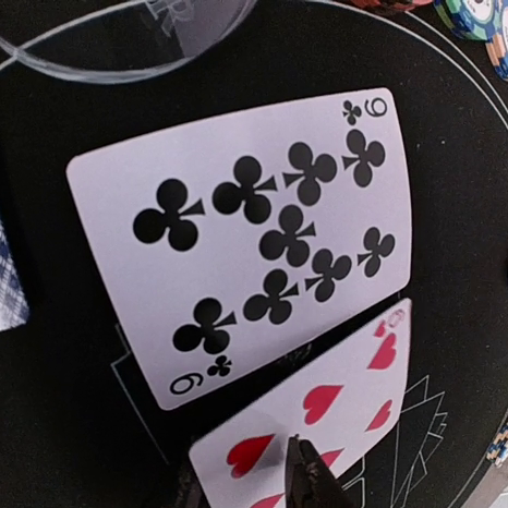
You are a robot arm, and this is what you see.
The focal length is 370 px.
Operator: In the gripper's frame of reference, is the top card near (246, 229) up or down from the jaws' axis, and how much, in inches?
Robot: 2.4 up
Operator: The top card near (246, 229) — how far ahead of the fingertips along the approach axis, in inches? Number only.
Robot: 0.6
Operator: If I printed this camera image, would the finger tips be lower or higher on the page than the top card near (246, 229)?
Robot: lower
